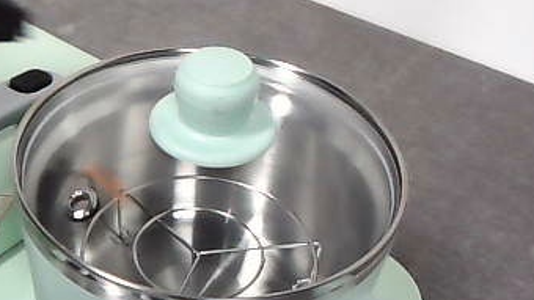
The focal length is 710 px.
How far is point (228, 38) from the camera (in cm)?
64.6
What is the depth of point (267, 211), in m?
0.341
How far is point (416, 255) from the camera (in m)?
0.459
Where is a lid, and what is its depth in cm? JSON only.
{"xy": [146, 212], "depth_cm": 33.9}
